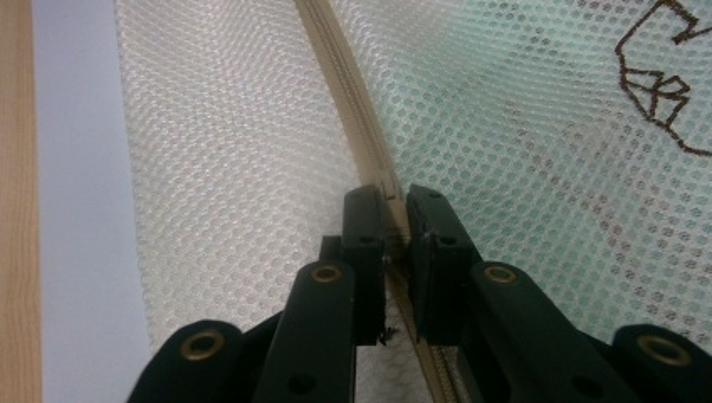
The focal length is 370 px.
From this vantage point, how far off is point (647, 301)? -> Around 8.9 cm.
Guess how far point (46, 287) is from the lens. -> Around 12.9 cm.
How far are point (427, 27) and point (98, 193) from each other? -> Around 14.0 cm.
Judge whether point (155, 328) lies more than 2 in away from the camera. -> Yes.
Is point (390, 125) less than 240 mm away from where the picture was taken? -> Yes.
